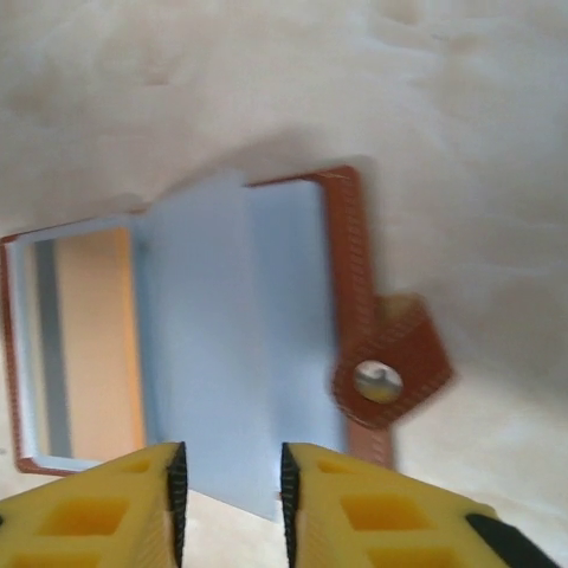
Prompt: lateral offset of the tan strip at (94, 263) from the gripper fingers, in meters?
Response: Roughly 0.051 m to the left.

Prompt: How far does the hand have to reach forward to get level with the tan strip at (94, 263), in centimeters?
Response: Close to 9.1 cm.

